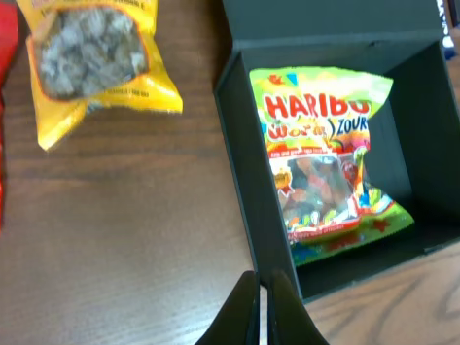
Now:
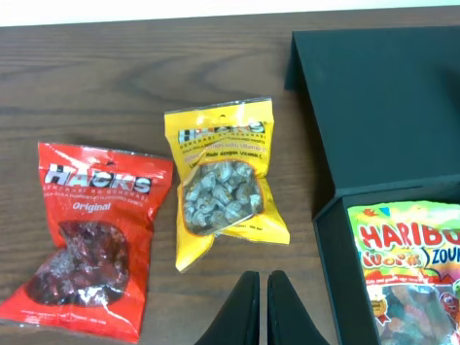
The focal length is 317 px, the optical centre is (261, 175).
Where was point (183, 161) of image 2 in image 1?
[31, 6]
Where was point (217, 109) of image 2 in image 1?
out of view
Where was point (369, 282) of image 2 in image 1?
[273, 155]
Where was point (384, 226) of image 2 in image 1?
[291, 97]
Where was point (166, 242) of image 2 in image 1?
[25, 118]
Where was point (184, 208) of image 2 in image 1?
[40, 69]
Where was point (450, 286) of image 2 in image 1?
[352, 154]
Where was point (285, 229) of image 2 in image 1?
[177, 95]
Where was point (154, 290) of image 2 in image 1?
[15, 175]
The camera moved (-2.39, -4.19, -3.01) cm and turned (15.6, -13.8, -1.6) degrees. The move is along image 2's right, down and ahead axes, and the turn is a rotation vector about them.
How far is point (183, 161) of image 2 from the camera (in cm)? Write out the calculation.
Same point in image 1: (31, 6)
Lens distortion: small
Corrected for the turn = (31, 6) rotated by (-15.6, 13.8, 1.6) degrees = (149, 114)
Disparity in y = 114 - 161 = -47 px
Pixels from centre = 114 - 175 = -61 px
Depth = (focal length * move down - pixels from centre * move ahead) / disparity = (317 * (-4.19) - (-61) * (-3.01)) / (-47) = (-1328.23 - 183.61) / (-47) = -1511.84 / (-47) = 32.2 cm
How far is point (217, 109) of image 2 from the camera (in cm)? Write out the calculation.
Same point in image 1: out of view, so can't triangulate
Estimated depth ≈ 33.3 cm
